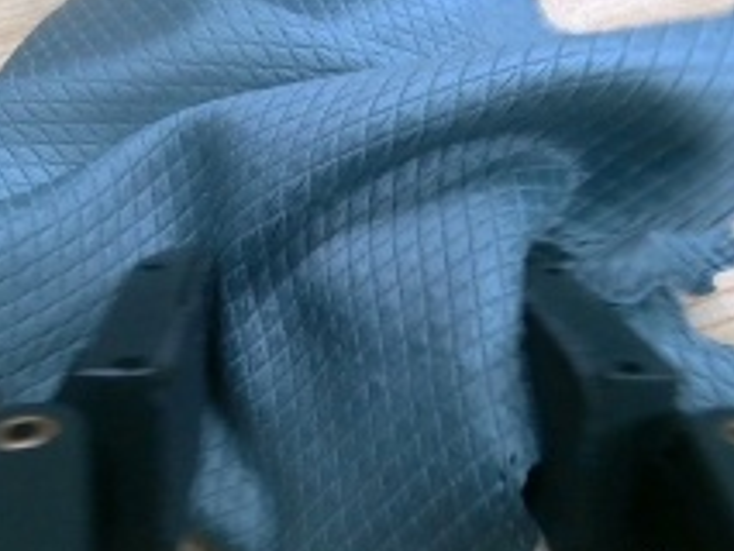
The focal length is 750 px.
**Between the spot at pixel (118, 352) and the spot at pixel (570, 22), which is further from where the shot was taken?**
spot at pixel (570, 22)

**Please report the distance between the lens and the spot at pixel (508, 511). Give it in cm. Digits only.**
7.6

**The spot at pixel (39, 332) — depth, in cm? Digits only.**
8.6

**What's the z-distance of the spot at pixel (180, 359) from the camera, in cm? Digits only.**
7.3

